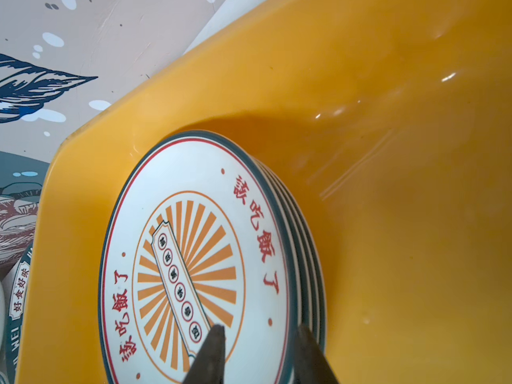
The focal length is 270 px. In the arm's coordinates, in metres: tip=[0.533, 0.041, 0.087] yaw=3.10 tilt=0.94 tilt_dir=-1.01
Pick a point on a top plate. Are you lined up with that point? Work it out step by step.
Top plate: at (192, 280)
Spot straight below the gripper: (320, 313)
Error right in the picture ≈ -0.076 m
Error up in the picture ≈ 0.014 m
Picture right, in the arm's axes = (cos(yaw), sin(yaw)) = (cos(3.10), sin(3.10)) = (-0.999, 0.042)
Picture up, in the arm's axes = (-sin(yaw), cos(yaw)) = (-0.042, -0.999)
Move = error right × picture right + error up × picture up = -0.076 × (-0.999, 0.042) + 0.014 × (-0.042, -0.999) = (0.075, -0.017) m
Target = tip + move = (0.533, 0.041) + (0.075, -0.017) = (0.608, 0.024) m
Length of the move = √(0.075² + (-0.017)²) = 0.077 m
Lined up (within 0.02 m)? 0.077 ≥ 0.02, so no
